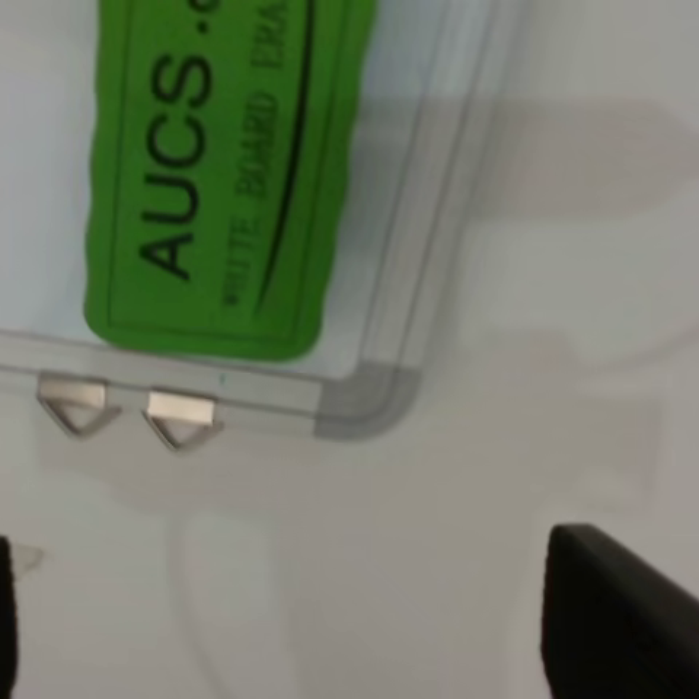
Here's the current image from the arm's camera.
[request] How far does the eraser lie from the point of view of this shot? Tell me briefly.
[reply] Estimated at 7.9 inches.
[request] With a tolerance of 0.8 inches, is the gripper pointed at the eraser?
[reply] no
